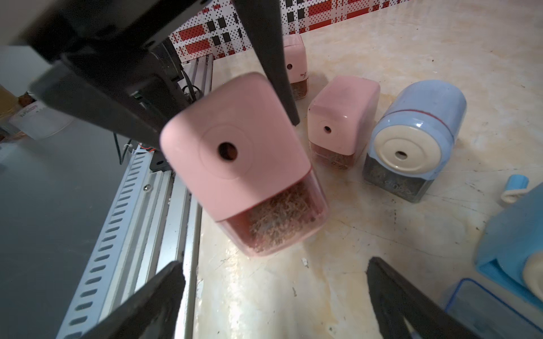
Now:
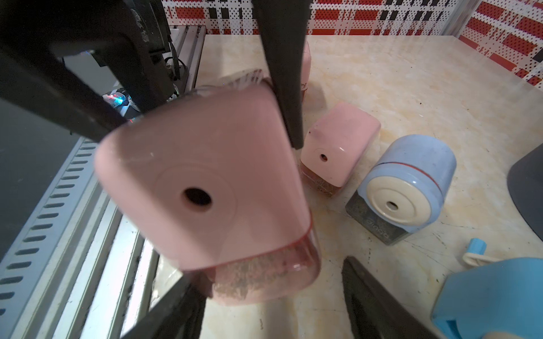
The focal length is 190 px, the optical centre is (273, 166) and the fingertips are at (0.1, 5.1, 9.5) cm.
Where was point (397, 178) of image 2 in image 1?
[398, 125]
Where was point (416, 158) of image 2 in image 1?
[415, 102]
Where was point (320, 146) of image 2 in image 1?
[322, 118]
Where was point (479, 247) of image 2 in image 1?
[519, 182]
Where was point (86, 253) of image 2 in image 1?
[142, 253]
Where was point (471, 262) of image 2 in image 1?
[511, 199]
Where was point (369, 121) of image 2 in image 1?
[368, 85]
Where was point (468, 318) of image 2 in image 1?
[508, 251]
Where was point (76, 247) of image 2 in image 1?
[135, 250]
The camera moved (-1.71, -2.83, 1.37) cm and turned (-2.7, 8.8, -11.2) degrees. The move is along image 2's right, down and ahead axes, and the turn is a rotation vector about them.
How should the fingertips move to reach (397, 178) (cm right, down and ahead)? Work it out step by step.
Match in image 1: (398, 125)
Lens distortion: small, but non-square pixels can throw off triangulation
Estimated depth ≈ 14.6 cm
Right of the camera = (x − centre x) × depth ÷ focal length = (397 − 273) × 14.6 ÷ 190 = 9.5 cm
Down from the camera = (y − centre y) × depth ÷ focal length = (178 − 166) × 14.6 ÷ 190 = 0.9 cm
Offset = (right, down, depth) − fingertips = (9.5, 0.9, 14.6) − (0.1, 5.1, 9.5) = (9.4, -4.2, 5.1) cm
Between the fingers? no
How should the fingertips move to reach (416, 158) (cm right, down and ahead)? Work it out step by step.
Match in image 1: (415, 102)
Lens distortion: small, but non-square pixels can throw off triangulation
Estimated depth ≈ 15.2 cm
Right of the camera = (x − centre x) × depth ÷ focal length = (416 − 273) × 15.2 ÷ 190 = 11.4 cm
Down from the camera = (y − centre y) × depth ÷ focal length = (158 − 166) × 15.2 ÷ 190 = -0.6 cm
Offset = (right, down, depth) − fingertips = (11.4, -0.6, 15.2) − (0.1, 5.1, 9.5) = (11.3, -5.7, 5.7) cm
Between the fingers? no
